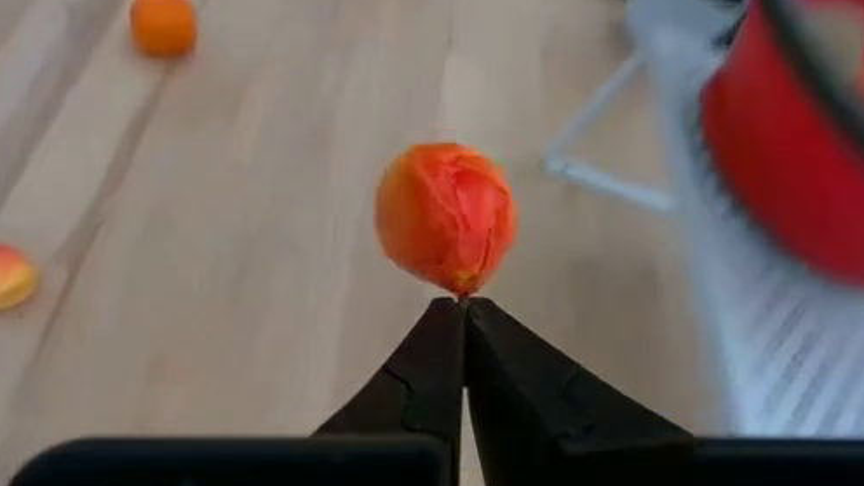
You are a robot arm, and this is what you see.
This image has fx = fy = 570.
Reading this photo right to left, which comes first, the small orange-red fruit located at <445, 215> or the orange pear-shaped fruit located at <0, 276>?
the small orange-red fruit
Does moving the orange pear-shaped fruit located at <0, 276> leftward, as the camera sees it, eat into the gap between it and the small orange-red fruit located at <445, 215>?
no
